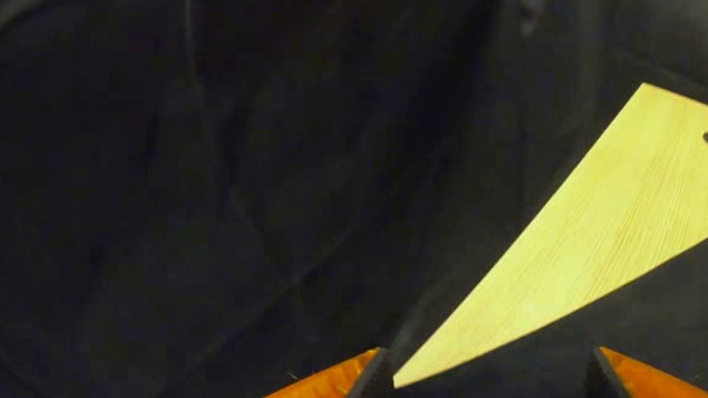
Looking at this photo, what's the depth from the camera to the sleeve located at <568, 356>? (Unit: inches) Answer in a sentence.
The camera is 6 inches from the sleeve located at <568, 356>.
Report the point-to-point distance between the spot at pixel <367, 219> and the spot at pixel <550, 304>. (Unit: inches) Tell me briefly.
14 inches or so.
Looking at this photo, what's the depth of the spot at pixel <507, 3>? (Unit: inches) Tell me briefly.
Looks like 24 inches.
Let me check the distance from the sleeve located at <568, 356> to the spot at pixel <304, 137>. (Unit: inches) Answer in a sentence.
It comes to 13 inches.
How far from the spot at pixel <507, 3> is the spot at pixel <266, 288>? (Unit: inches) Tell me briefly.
~27 inches
